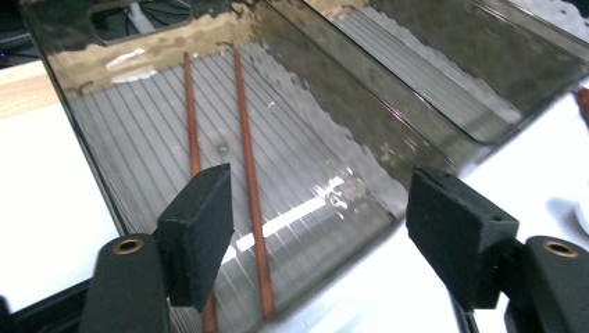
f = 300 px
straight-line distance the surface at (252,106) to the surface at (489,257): 23.0 cm
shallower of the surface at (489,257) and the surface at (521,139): the surface at (489,257)
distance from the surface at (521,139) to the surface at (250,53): 27.3 cm
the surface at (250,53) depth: 29.2 cm
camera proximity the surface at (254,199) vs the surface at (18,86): the surface at (254,199)
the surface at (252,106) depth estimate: 27.1 cm
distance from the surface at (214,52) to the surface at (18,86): 18.4 cm
